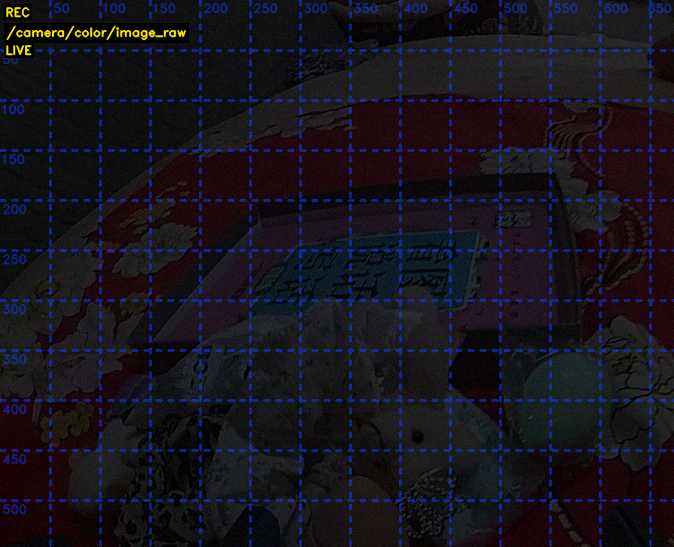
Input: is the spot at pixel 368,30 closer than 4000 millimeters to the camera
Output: Yep.
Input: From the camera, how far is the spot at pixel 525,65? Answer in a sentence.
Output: From the lens, the spot at pixel 525,65 is about 1021 millimeters away.
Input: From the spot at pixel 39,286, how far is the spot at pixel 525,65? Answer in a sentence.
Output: Measured in 3D, the distance from the spot at pixel 39,286 to the spot at pixel 525,65 is 1067 millimeters.
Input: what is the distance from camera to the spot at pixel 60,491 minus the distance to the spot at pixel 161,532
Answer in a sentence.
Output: Relative to the camera, the spot at pixel 60,491 is deeper than the spot at pixel 161,532 by 84 millimeters.
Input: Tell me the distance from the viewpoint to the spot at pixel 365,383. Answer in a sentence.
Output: The depth of the spot at pixel 365,383 is 169 millimeters.
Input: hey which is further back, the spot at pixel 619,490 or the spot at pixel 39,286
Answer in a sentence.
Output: Measured from the camera, the farther of the spot at pixel 619,490 and the spot at pixel 39,286 is the spot at pixel 39,286.
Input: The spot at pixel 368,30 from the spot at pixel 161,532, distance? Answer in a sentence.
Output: Measured point to point, the spot at pixel 368,30 and the spot at pixel 161,532 are 1994 millimeters apart.
